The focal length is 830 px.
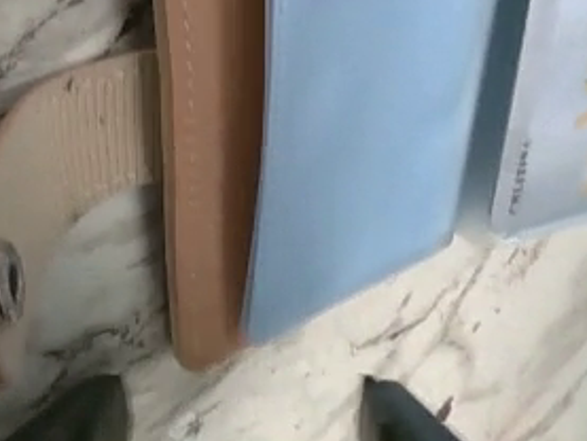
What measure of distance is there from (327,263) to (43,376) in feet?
0.177

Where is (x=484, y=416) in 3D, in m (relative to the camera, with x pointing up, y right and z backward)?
(-0.065, 0.063, -0.272)

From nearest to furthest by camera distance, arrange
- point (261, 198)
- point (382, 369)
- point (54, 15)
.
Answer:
point (54, 15) < point (261, 198) < point (382, 369)

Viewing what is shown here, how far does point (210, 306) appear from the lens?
0.144 metres

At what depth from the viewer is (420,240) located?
0.557 feet

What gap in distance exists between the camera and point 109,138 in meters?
0.127

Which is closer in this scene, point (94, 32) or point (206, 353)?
point (94, 32)

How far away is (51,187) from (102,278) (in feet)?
0.075

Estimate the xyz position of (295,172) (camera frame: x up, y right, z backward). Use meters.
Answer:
(0.007, 0.000, -0.134)

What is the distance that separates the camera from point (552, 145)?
6.88 inches

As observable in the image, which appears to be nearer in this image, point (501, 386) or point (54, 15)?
point (54, 15)

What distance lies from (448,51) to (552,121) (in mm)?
38

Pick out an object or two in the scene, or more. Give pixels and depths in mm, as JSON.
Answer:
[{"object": "closing strap", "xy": [49, 198], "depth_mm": 121}]

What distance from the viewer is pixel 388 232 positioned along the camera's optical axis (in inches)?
6.31

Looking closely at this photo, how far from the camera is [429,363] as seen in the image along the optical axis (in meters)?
0.228

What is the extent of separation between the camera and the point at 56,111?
0.387 ft

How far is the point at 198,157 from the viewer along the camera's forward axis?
0.420 feet

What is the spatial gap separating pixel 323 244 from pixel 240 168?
0.024 m
